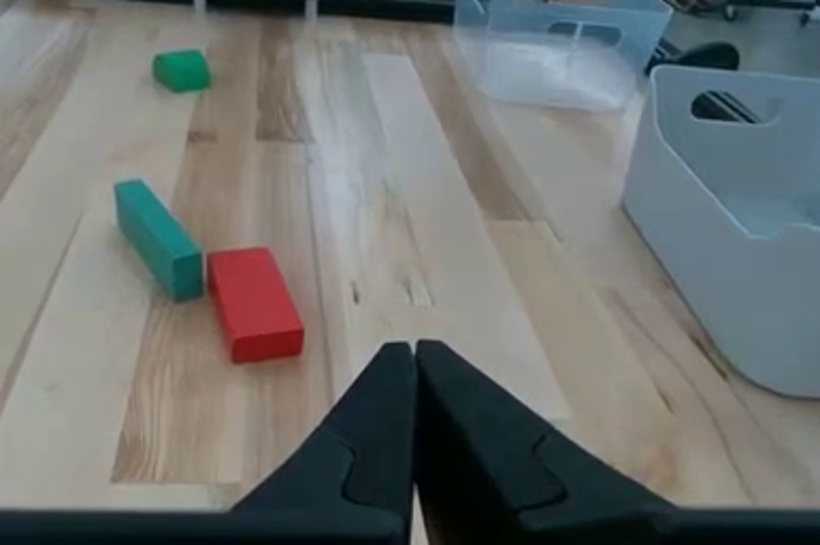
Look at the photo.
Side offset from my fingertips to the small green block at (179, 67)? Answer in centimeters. 13.4 to the left
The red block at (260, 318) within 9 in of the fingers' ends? Yes
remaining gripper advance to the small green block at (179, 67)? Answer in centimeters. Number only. 42.1
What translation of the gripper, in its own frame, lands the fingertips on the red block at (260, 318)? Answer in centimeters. 4.7 to the left, then 7.1 down, then 16.3 forward
